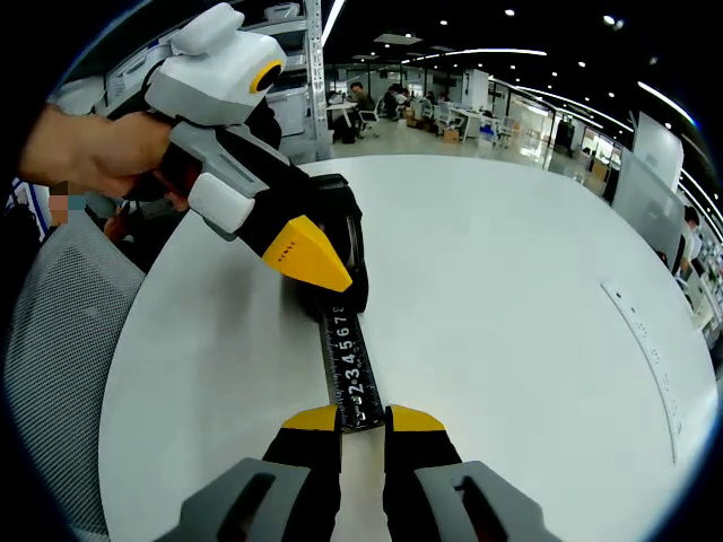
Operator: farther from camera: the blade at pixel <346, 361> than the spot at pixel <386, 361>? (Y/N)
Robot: N
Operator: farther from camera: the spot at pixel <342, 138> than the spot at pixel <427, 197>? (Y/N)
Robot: Y
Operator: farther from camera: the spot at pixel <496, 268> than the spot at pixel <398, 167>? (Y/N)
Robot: N
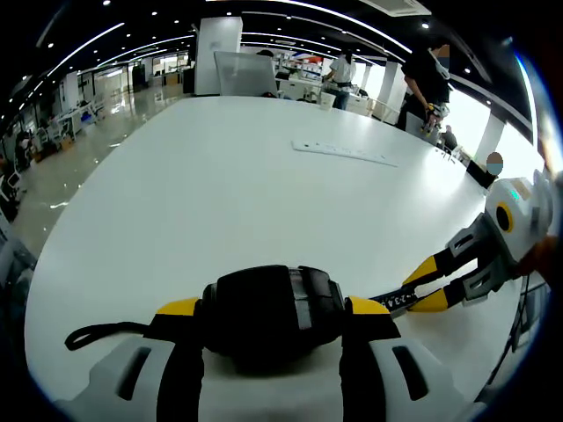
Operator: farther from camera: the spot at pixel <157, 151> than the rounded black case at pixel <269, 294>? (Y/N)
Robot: Y
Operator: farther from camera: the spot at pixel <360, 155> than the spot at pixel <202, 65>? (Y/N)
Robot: N
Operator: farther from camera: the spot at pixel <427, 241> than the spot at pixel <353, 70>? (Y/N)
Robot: N
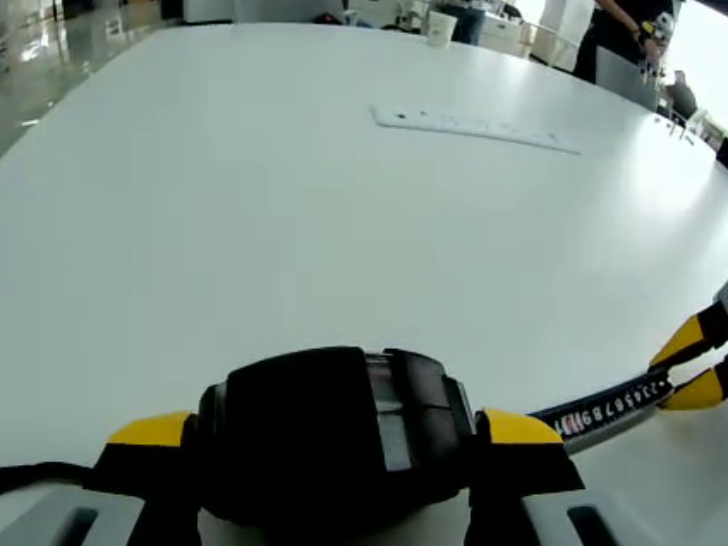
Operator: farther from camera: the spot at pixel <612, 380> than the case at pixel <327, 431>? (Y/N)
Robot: Y
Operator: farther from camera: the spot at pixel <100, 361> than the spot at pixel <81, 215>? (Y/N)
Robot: N
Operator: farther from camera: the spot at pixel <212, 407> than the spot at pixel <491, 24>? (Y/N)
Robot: N
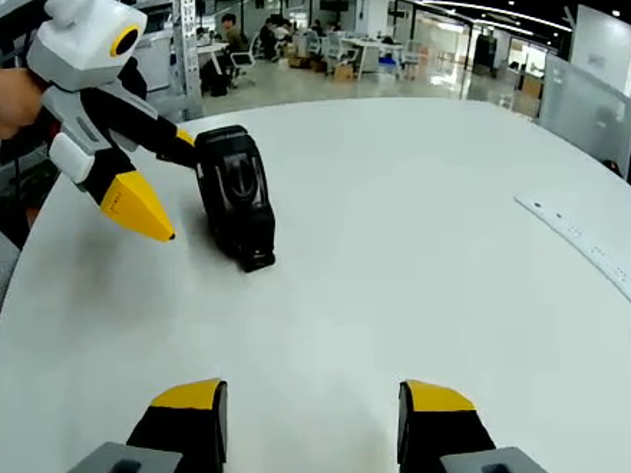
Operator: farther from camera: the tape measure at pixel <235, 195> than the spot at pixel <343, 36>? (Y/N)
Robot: N
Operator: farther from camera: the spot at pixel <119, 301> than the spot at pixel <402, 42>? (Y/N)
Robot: N
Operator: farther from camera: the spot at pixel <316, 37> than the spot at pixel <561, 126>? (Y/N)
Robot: Y
